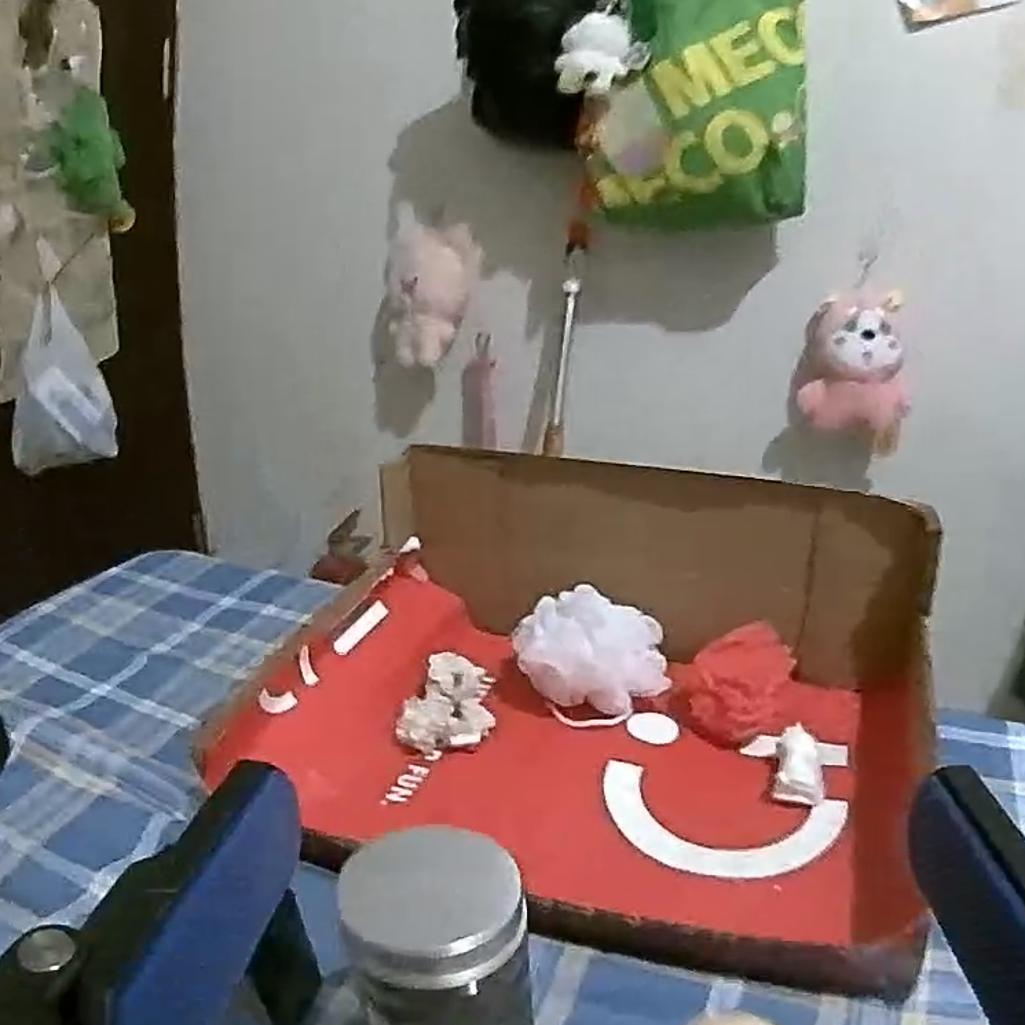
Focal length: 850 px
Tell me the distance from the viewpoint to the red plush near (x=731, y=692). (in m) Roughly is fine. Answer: ~0.49 metres
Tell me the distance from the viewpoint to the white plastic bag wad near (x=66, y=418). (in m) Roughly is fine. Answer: ~1.26 metres
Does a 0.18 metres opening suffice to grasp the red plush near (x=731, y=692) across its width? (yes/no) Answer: yes
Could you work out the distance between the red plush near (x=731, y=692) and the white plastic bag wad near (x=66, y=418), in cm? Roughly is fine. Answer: ~130 centimetres
